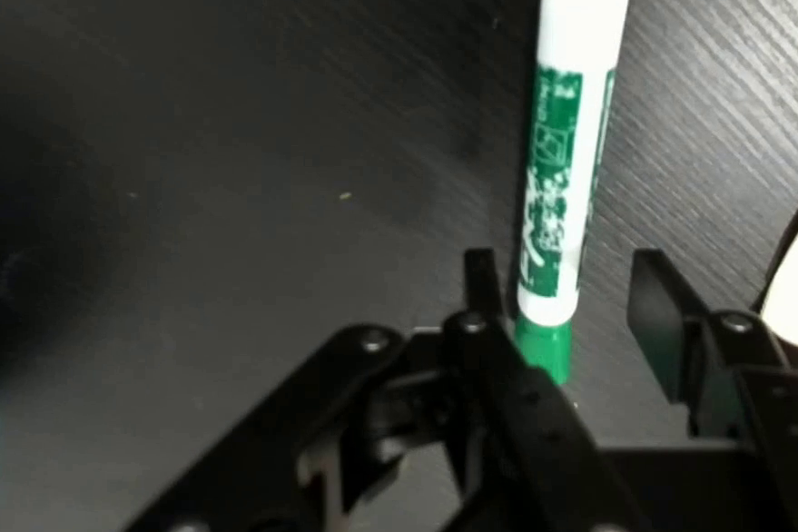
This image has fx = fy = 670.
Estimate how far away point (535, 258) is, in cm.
17.9
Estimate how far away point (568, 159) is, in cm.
16.0
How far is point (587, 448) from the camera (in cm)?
8.6
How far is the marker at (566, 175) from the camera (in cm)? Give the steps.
True size ~ 1.8 cm
Endpoints: (523, 171), (594, 179)
Size in pixels = sqrt((594 - 523)**2 + (179 - 171)**2) = 71 px
Distance = focal length * true size / size in pixels = 670 * 1.8 / 71 = 17.0 cm
